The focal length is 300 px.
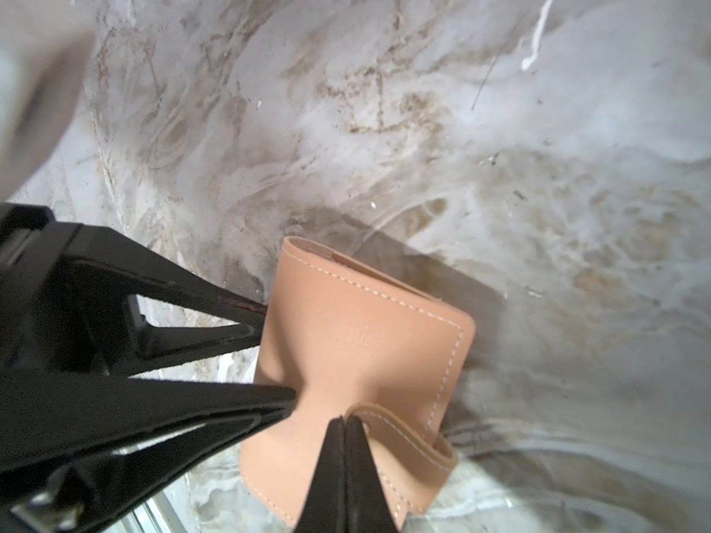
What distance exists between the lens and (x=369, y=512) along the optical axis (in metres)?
0.061

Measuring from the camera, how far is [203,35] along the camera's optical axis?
0.155 m

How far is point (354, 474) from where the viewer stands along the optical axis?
70mm

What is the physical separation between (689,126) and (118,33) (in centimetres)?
30.2

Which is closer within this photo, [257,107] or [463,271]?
[463,271]

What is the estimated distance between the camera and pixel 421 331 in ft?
0.300

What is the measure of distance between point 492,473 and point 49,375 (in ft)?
0.420

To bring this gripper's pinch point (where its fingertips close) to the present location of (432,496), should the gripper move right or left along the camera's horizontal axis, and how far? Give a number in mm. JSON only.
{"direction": "right", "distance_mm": 28}

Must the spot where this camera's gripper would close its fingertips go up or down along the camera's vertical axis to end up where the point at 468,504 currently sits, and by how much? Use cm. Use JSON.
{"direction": "down", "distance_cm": 2.6}

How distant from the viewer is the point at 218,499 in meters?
0.183

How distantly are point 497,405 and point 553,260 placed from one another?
0.148 ft

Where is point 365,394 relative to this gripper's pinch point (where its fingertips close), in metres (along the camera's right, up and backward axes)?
(0.007, 0.009, -0.007)

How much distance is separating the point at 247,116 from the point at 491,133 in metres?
0.112

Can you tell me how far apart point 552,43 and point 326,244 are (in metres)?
0.091

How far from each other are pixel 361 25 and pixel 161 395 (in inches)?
5.22

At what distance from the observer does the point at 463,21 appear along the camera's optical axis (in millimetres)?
92

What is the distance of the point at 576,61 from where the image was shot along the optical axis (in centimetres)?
7.9

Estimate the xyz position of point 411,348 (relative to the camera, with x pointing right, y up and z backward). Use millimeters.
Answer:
(17, -24, -93)

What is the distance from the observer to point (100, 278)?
0.100 m

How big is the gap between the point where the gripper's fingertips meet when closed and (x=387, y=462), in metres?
0.018

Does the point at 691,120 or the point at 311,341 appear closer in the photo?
the point at 691,120

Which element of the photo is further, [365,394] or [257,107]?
[257,107]

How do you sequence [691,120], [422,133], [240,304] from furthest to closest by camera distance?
[240,304]
[422,133]
[691,120]

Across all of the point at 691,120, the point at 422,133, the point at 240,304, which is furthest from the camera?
the point at 240,304

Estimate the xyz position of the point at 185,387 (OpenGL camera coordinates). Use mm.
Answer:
(-51, -34, -88)

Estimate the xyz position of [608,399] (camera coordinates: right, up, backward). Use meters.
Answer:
(0.067, -0.033, -0.081)

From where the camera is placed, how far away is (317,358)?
0.357 feet
